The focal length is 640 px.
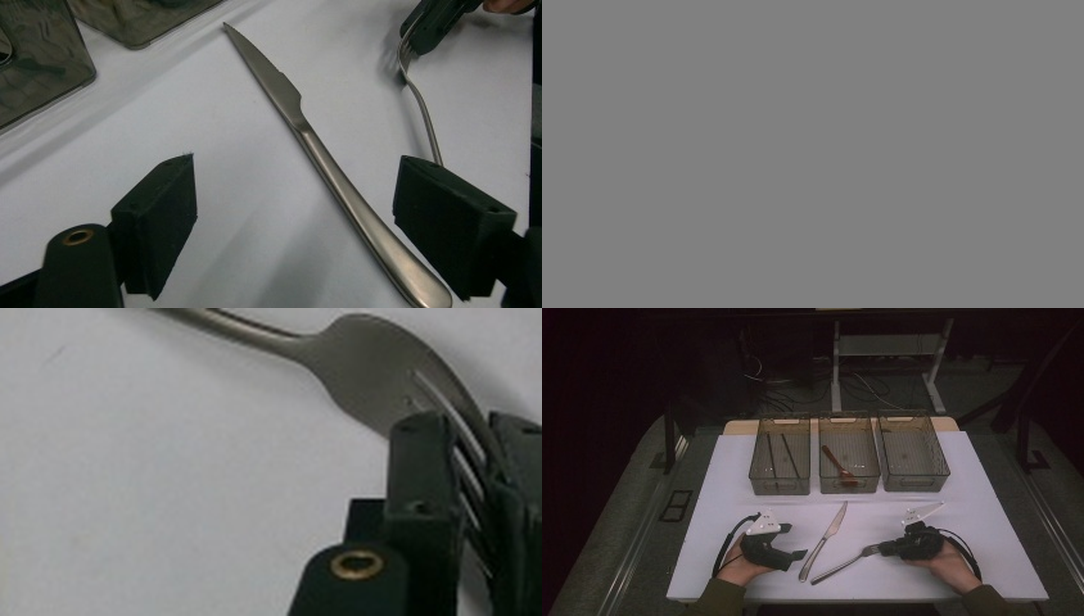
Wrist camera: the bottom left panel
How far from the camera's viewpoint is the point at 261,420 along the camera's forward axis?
143mm

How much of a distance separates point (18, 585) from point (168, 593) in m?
0.041

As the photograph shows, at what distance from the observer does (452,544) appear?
0.070m

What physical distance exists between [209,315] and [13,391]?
2.48 inches

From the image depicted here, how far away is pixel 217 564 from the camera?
0.134 metres

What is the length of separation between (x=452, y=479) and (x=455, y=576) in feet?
0.043

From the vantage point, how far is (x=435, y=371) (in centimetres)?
10.2

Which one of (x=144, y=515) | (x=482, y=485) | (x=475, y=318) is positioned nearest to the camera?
(x=482, y=485)

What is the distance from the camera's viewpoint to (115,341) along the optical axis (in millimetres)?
177

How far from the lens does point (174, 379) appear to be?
161 millimetres

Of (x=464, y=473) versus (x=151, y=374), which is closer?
(x=464, y=473)

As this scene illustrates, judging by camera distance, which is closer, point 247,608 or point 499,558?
point 499,558

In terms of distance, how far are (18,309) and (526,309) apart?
149mm

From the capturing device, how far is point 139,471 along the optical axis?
0.154 metres

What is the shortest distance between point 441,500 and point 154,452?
0.094 m

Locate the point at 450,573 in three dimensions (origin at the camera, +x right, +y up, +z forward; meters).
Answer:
(0.020, -0.013, 0.071)

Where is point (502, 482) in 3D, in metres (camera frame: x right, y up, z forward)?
(0.030, -0.003, 0.079)

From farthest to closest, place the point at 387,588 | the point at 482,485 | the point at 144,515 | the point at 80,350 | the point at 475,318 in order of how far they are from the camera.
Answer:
1. the point at 80,350
2. the point at 144,515
3. the point at 475,318
4. the point at 482,485
5. the point at 387,588

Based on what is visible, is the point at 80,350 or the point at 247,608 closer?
the point at 247,608

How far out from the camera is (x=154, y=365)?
166mm

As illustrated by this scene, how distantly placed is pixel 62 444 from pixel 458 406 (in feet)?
0.357

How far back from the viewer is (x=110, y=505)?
0.506 feet

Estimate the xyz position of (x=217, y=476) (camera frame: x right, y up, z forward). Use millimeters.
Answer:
(-11, -3, 143)
